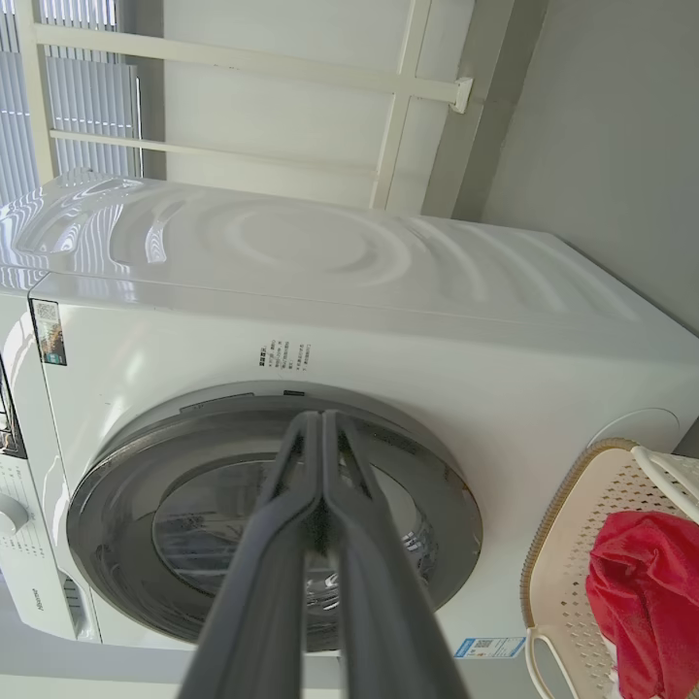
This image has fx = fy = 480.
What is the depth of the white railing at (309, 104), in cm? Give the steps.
Physical size ≈ 91.9 cm
Edges: (28, 104), (466, 104)
Size in the image = 466 - 28 = 438 px
Distance from the camera = focal length × physical size / size in the image = 480 × 91.9 / 438 = 100.7 cm
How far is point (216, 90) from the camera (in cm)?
106.0
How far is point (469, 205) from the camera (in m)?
1.06
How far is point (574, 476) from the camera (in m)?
0.50
